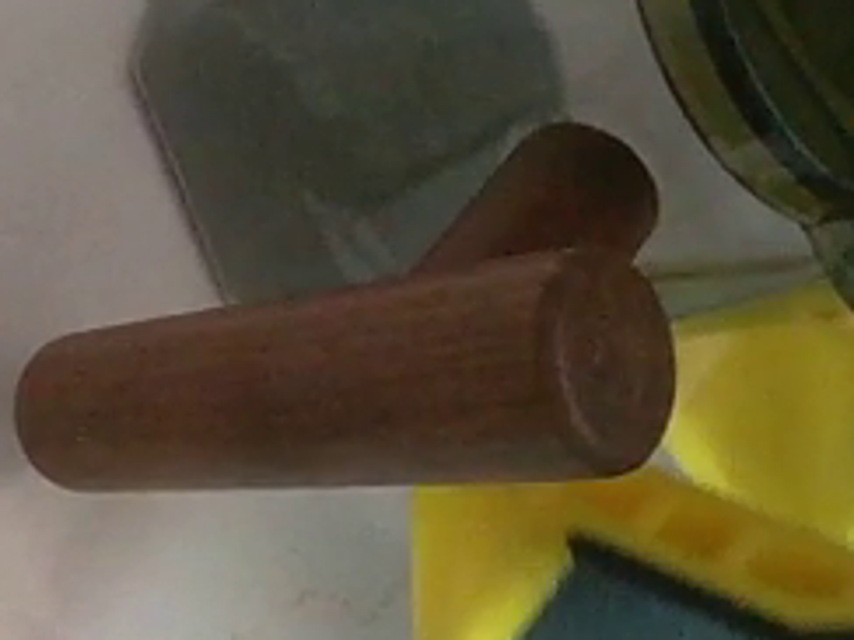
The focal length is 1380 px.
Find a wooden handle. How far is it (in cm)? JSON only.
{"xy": [523, 365], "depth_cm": 11.1}
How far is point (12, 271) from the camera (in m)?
0.183
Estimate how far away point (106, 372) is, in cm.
15.7
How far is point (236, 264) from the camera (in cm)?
20.1
